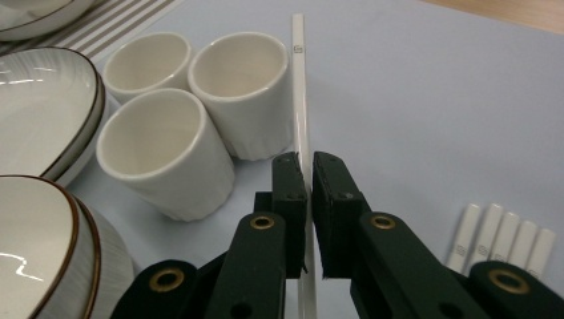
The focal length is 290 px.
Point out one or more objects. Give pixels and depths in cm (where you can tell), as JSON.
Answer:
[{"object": "chopsticks", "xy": [506, 241], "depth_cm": 16.1}, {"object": "white chopstick", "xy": [298, 85]}]

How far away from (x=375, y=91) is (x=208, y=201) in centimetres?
16.0

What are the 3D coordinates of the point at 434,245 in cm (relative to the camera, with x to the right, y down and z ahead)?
(9.1, 5.1, 17.1)

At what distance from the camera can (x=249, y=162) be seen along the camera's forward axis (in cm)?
21.9

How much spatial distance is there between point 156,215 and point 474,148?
0.751ft

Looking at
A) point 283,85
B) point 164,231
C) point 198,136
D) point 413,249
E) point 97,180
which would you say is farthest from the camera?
point 97,180

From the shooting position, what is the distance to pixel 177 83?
18.2 centimetres

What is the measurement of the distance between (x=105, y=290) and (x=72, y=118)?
0.190 meters

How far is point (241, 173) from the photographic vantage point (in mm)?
216

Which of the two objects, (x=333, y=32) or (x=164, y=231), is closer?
(x=164, y=231)

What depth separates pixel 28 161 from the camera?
23.7 centimetres

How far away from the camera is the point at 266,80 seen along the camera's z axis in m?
0.214

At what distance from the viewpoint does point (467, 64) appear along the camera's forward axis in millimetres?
240

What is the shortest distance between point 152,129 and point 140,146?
0.013m

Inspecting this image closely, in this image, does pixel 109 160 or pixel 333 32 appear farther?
pixel 333 32

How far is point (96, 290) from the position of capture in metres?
0.120

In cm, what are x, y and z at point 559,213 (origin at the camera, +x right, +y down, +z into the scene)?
(16.5, 3.2, 17.0)

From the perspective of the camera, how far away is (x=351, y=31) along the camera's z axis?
0.284 metres
